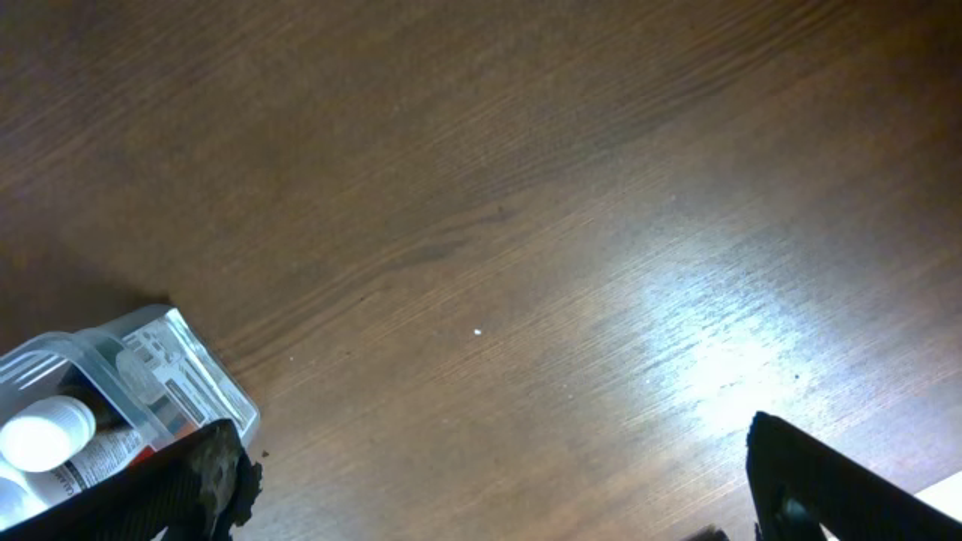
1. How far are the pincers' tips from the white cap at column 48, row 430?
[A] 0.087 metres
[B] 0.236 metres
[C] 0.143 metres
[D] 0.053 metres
[B]
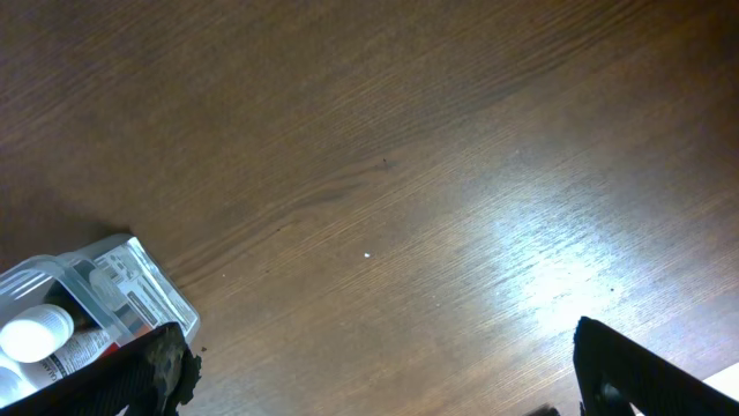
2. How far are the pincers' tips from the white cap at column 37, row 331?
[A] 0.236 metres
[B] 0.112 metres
[A]
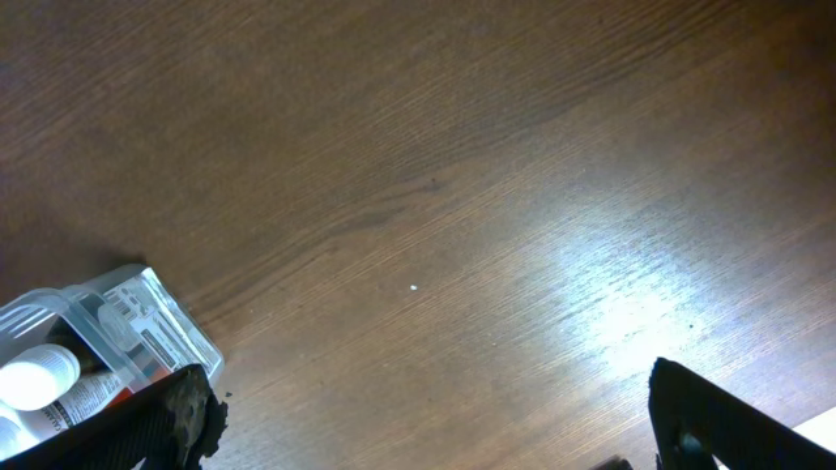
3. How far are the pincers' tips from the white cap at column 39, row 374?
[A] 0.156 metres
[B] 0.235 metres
[B]
